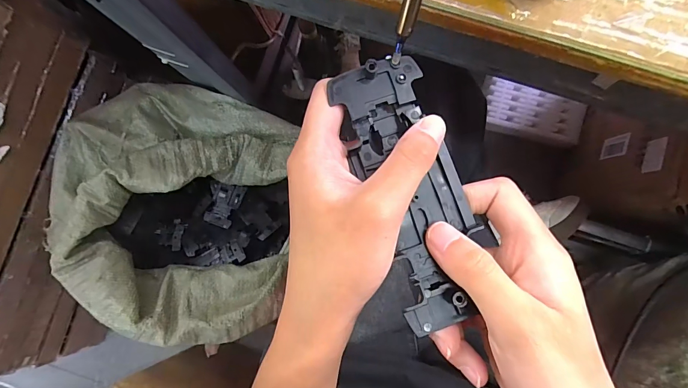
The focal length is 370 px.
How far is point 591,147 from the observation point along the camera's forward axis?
0.80 meters

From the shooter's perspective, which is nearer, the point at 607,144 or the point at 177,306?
the point at 177,306

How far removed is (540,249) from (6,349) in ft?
3.13

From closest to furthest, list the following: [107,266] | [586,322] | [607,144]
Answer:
[586,322], [107,266], [607,144]

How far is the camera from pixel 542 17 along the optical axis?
0.576ft

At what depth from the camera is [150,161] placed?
525 millimetres

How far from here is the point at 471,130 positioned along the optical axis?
0.42 m

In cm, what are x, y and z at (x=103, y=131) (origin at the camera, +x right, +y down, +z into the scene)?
(-35.7, -9.2, 54.4)

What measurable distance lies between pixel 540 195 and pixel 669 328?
50.6 cm

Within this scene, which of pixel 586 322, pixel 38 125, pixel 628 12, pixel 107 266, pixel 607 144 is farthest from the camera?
pixel 607 144

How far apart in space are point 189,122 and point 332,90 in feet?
1.56

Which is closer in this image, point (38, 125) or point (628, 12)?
point (628, 12)

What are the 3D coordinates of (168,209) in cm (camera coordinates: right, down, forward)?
(-32.3, 2.9, 67.2)

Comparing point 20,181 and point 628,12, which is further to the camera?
point 20,181

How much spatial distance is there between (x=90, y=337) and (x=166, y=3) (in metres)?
0.92

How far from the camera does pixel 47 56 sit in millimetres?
611

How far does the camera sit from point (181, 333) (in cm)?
50.8

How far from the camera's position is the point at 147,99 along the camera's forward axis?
57.5 cm

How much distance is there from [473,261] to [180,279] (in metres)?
0.51

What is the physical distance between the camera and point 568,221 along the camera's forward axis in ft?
2.21

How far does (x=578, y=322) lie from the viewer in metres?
0.14

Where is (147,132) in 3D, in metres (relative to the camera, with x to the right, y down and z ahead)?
(-0.299, -0.093, 0.555)

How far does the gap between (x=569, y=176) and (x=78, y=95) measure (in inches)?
42.32
